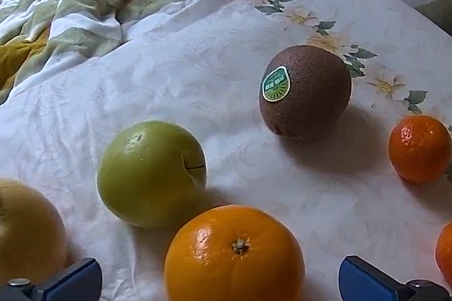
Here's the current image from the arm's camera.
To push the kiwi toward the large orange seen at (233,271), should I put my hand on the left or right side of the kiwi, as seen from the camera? right
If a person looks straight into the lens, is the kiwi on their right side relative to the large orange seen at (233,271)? no
